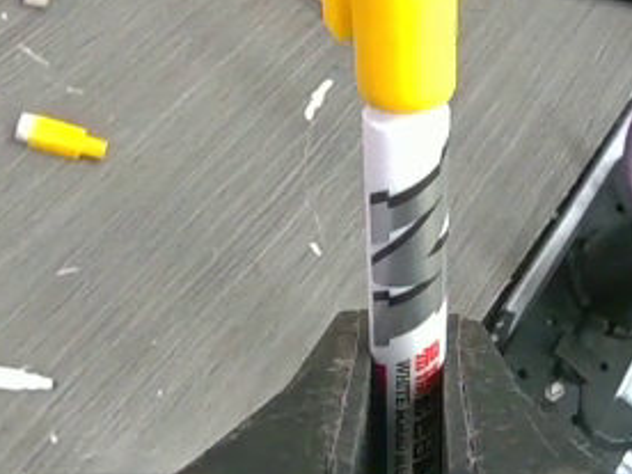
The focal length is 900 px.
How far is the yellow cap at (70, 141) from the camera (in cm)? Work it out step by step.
Real size ~ 4.2 cm
Endpoints: (16, 126), (107, 151)
Size in the image = sqrt((107 - 16)**2 + (151 - 126)**2) = 94 px
Distance from the camera = focal length * real size / size in the image = 900 * 4.2 / 94 = 40.2 cm
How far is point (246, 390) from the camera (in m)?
0.43
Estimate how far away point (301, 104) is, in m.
0.50
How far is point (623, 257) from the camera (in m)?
0.49
